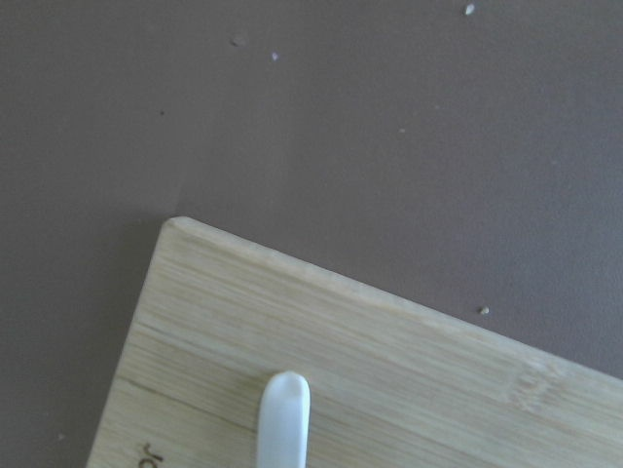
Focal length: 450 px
**Which is further off, the spot at pixel x=514, y=403 or the spot at pixel x=51, y=347?**
the spot at pixel x=51, y=347

**How far away from the viewer does the spot at pixel x=540, y=434 sit?**
roughly 15.9 cm

**How much distance separates the camera from the spot at pixel x=520, y=147?**
roughly 16.6 cm

**What's the z-distance of the spot at pixel x=162, y=118 from the camera?**
roughly 17.8 cm

